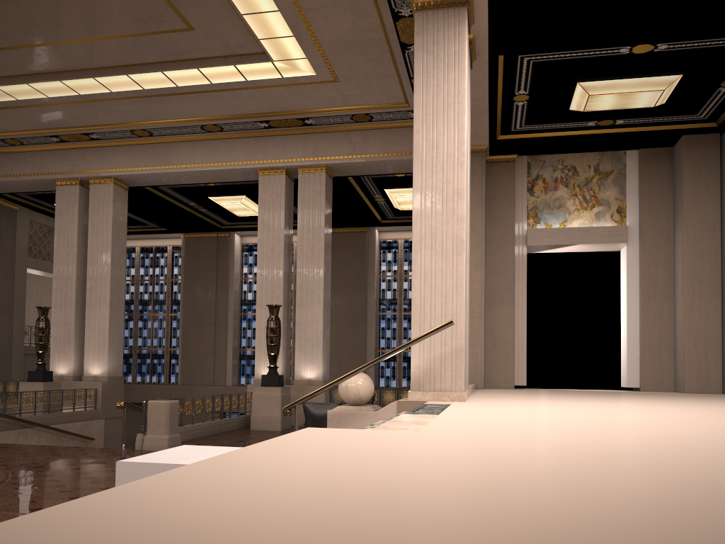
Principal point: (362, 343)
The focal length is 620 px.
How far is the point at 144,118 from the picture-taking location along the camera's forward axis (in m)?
15.0

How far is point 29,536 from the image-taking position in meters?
1.46

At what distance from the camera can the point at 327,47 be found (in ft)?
37.8

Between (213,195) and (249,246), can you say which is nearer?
(213,195)

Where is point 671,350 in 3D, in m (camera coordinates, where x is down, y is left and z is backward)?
(0.14, -6.71, -13.55)

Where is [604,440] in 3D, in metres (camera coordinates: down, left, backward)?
(0.58, -1.44, -3.72)

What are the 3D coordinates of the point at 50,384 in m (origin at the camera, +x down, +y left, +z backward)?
(0.98, 7.53, -15.07)

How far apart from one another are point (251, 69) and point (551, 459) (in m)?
11.7

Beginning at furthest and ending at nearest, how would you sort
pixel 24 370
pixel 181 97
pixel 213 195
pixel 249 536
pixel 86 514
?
pixel 24 370, pixel 213 195, pixel 181 97, pixel 86 514, pixel 249 536

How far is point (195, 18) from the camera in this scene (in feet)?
35.7

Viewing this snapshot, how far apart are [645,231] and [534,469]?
42.1 feet

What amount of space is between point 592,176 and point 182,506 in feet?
46.6

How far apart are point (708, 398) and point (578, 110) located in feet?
19.0

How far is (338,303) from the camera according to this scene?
2202 cm

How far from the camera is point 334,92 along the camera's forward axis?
1342 cm

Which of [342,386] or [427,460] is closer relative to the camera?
[427,460]

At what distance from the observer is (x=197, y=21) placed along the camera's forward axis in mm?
10971

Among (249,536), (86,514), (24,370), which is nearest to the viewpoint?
(249,536)

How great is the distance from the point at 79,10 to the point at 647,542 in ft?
40.7

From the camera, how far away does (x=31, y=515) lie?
1.66 metres

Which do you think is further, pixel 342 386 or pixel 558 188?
pixel 558 188

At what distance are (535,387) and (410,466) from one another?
19.5 metres

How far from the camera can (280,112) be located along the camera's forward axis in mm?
14468
